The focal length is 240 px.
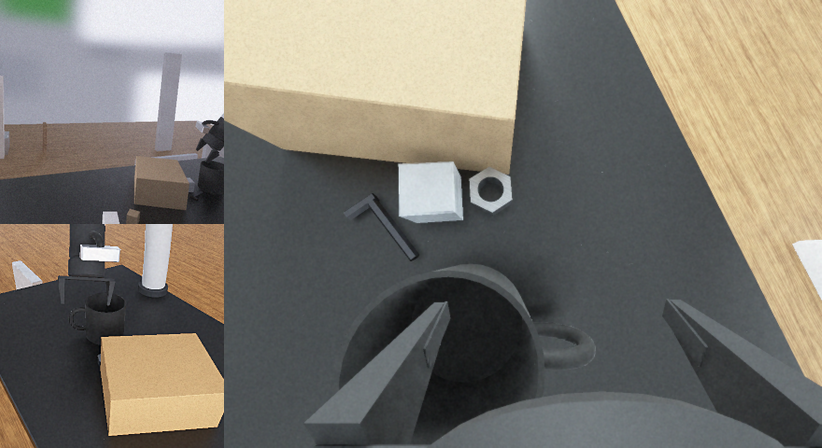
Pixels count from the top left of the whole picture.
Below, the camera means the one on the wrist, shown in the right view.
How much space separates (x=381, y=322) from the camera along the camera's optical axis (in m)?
0.129

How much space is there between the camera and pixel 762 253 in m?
1.083

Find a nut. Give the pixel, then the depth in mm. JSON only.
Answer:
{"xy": [488, 179], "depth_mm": 194}

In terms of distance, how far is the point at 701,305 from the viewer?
8.20 inches

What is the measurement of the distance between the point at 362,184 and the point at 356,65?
101 mm

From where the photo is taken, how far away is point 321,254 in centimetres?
18.5

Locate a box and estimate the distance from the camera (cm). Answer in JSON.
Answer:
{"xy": [377, 77], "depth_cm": 12.0}

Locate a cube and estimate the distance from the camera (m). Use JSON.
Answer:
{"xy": [430, 192], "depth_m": 0.162}

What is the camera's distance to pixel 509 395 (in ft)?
0.458

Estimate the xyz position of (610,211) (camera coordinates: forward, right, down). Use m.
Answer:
(0.212, 0.078, -0.011)

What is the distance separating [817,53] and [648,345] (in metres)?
2.067

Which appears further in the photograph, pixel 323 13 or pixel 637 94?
pixel 637 94

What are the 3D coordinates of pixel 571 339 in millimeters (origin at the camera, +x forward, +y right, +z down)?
(156, 31, 75)

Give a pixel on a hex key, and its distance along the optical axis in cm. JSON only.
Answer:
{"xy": [386, 223], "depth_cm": 18.5}

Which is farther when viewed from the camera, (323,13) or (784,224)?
(784,224)

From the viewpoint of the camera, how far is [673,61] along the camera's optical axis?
1.172m

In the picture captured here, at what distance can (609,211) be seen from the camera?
21.1cm

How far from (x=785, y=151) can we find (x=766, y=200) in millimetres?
284

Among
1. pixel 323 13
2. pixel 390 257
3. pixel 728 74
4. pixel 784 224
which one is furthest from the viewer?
pixel 728 74

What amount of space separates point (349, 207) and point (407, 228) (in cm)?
4.9

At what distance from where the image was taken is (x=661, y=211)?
21.6cm

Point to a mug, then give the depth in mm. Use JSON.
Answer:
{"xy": [469, 346], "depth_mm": 182}
